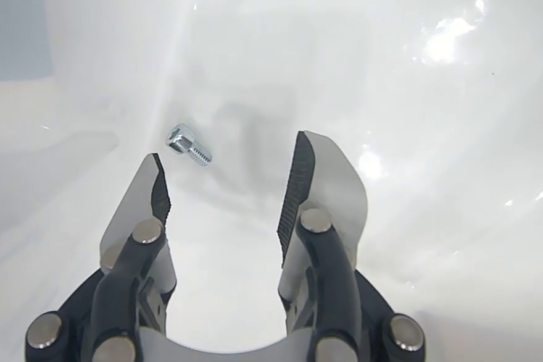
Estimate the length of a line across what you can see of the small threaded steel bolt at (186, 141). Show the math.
Physical size ≈ 2.3 cm
Edges: (171, 131), (211, 159)
Size in pixels = √((211 − 171)² + (159 − 131)²) = 49 px
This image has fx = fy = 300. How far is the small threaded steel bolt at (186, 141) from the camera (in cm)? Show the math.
Distance from the camera = focal length × physical size / size in pixels = 300 × 2.3 / 49 = 14.1 cm
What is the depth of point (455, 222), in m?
0.146
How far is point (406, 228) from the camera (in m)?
0.153
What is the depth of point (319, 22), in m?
0.106
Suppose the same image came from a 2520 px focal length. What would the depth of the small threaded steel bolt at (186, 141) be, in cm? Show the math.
Distance from the camera = focal length × physical size / size in pixels = 2520 × 2.3 / 49 = 118.3 cm
